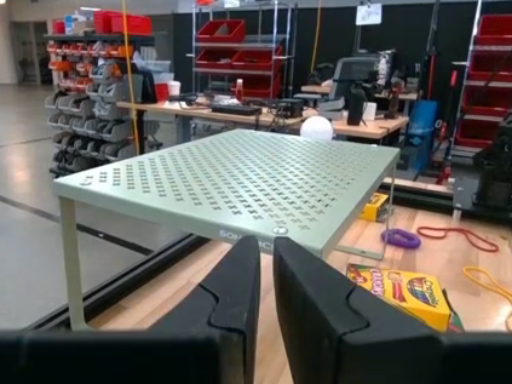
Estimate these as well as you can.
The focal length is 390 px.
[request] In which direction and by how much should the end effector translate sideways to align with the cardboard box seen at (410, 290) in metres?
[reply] 0.177 m right.
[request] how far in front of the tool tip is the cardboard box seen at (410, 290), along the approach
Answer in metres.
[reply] 0.254 m.
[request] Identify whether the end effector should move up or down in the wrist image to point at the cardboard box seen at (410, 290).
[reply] Down.
